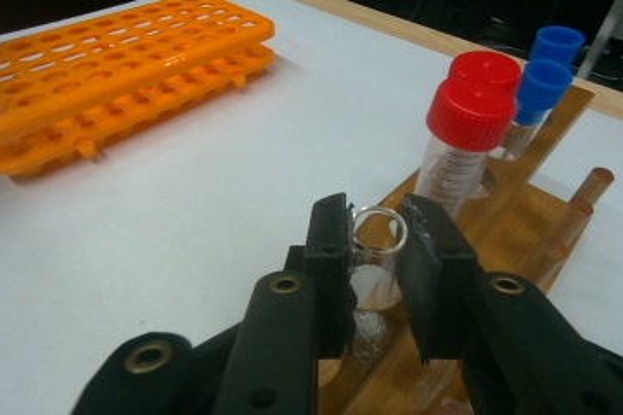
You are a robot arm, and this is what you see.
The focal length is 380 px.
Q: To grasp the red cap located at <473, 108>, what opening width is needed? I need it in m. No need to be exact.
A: Approximately 0.02 meters.
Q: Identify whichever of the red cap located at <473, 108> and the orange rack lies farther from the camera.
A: The orange rack.
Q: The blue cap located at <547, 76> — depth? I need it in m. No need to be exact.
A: Approximately 0.13 meters.
